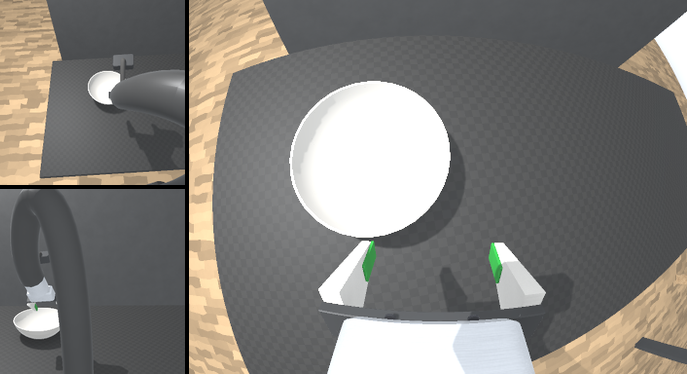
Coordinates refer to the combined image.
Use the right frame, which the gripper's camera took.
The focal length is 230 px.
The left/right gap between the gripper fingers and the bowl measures 8cm to the left.
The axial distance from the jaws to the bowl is 17cm.
